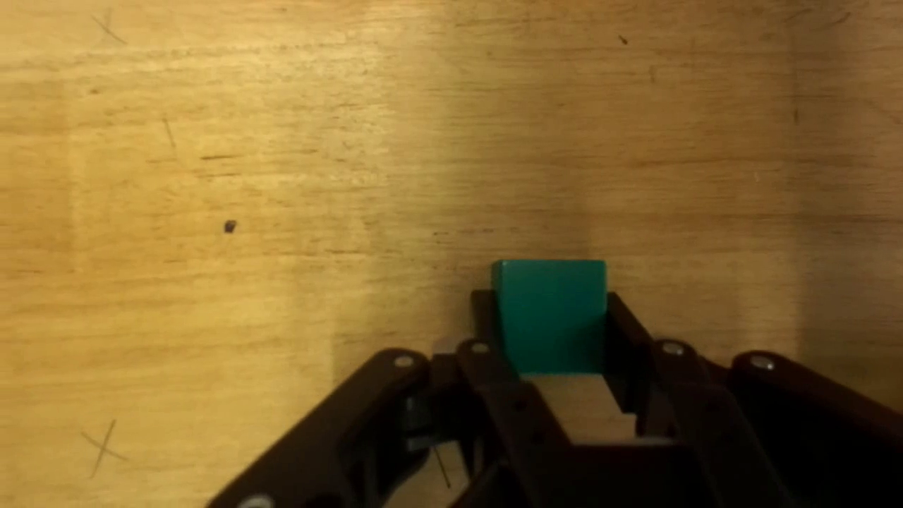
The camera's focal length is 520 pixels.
How wide does the tiny green block at 550,291 measure in cm? Tell me briefly.
Around 3.1 cm, I'd say.
What's the distance to the tiny green block at 550,291 from the camera position in cm? Answer in a sentence.
The tiny green block at 550,291 sits about 15.1 cm away.
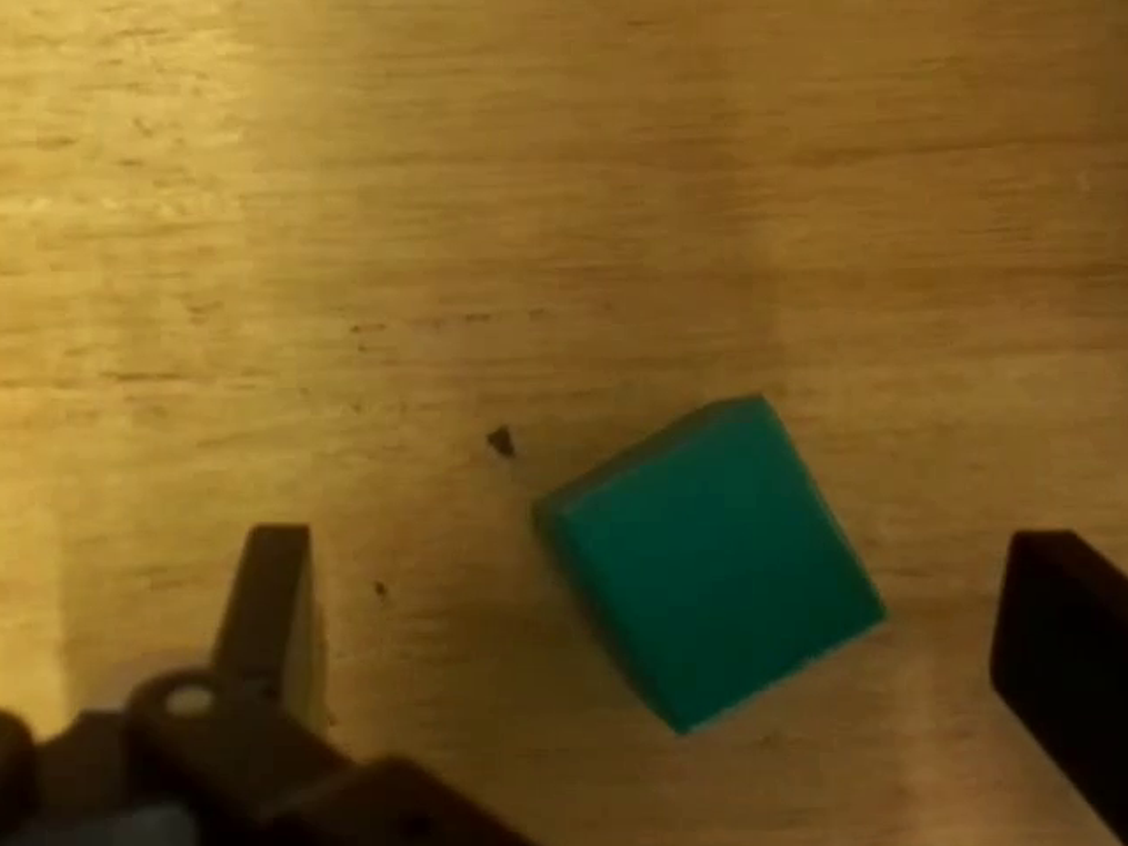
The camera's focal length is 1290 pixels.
What's the distance to the tiny green block at 691,533 from the camera position in cm? Answer in a sentence.
The tiny green block at 691,533 sits about 16.6 cm away.
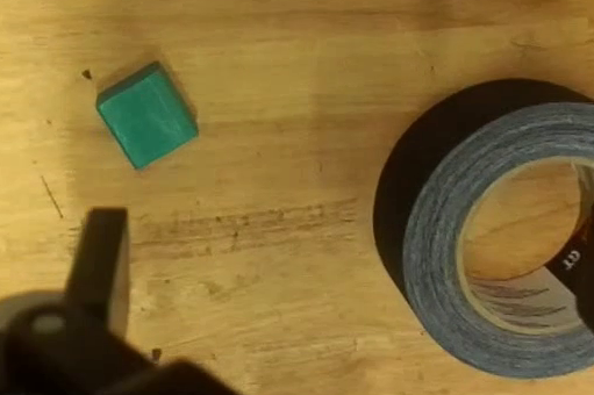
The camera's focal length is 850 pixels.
What's the distance to the tiny green block at 142,108 from the camera position in cm? Answer in a sentence.
The tiny green block at 142,108 sits about 36.0 cm away.
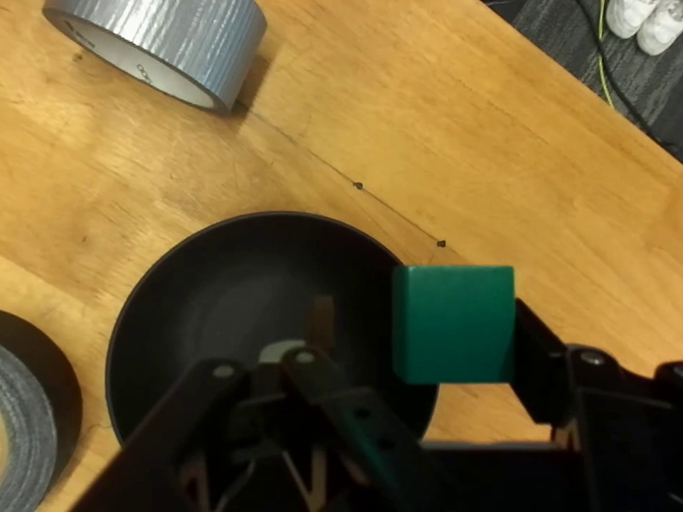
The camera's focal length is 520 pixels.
What's the distance to the tiny green block at 454,306 from the camera position in cm? Answer in a sentence.
The tiny green block at 454,306 sits about 15.6 cm away.
